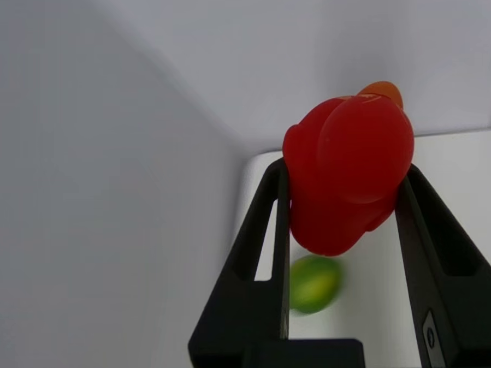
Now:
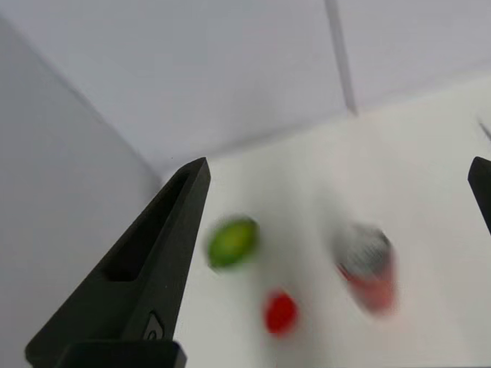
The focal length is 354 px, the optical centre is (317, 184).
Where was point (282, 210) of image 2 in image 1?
[375, 244]
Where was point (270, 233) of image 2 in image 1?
[355, 270]
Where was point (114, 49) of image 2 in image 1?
[202, 23]
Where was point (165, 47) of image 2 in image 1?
[265, 27]
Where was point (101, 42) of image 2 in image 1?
[187, 13]
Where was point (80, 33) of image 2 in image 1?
[162, 1]
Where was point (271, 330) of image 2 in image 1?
out of view
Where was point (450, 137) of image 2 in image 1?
out of view
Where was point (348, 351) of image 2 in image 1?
out of view
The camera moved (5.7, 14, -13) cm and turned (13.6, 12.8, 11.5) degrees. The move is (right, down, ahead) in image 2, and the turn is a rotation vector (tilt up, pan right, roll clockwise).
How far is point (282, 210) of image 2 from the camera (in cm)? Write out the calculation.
Same point in image 1: (375, 244)
Lens distortion: small
With the camera's turn undone = (375, 244) rotated by (-13.6, -12.8, -11.5) degrees = (317, 328)
Disparity in y = 328 − 210 = 118 px
Pixels from centre = 328 − 184 = 144 px
Depth = (focal length × move down − pixels from centre × move ahead) ÷ disparity = (354 × 14 − 144 × (-13)) ÷ 118 = (4956 − (-1872)) ÷ 118 = 6828 ÷ 118 = 57.9 cm
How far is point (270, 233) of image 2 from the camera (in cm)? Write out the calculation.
Same point in image 1: (355, 270)
Lens distortion: small
With the camera's turn undone = (355, 270) rotated by (-13.6, -12.8, -11.5) degrees = (302, 363)
Disparity in y = 363 − 233 = 130 px
Pixels from centre = 363 − 184 = 179 px
Depth = (focal length × move down − pixels from centre × move ahead) ÷ disparity = (354 × 14 − 179 × (-13)) ÷ 130 = (4956 − (-2327)) ÷ 130 = 7283 ÷ 130 = 56.0 cm
